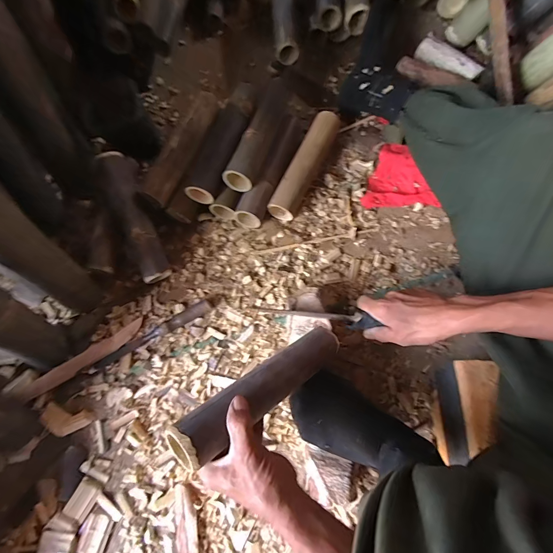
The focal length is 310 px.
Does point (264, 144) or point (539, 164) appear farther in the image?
point (264, 144)

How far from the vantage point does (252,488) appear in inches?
12.63

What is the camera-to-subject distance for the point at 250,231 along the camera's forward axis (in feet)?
2.12

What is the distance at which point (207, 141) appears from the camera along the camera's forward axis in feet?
2.04

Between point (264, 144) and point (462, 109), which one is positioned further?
point (264, 144)

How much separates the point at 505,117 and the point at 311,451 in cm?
58.6

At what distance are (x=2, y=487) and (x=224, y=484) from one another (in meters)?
0.46

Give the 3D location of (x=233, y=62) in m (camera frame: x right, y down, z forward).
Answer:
(-0.108, -0.545, 0.788)

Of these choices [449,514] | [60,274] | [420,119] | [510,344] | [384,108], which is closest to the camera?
[449,514]

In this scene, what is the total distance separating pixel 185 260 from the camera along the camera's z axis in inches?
24.93

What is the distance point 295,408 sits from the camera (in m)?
0.47

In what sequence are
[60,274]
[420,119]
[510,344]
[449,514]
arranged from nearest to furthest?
[449,514]
[510,344]
[60,274]
[420,119]

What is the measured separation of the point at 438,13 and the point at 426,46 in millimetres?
192

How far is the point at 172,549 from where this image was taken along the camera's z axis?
47.8 centimetres

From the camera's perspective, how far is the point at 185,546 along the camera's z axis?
476 millimetres

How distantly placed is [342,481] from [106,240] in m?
0.58

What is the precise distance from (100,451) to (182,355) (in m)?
0.20

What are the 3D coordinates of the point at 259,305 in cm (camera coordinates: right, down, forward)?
(-3.3, 5.7, 60.1)

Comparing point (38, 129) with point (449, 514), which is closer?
point (449, 514)

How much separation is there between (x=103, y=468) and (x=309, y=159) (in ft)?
2.22

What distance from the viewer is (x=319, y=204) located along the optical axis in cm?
65.9

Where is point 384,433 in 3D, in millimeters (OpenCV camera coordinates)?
(155, 225, 444)

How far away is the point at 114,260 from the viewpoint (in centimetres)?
60.6
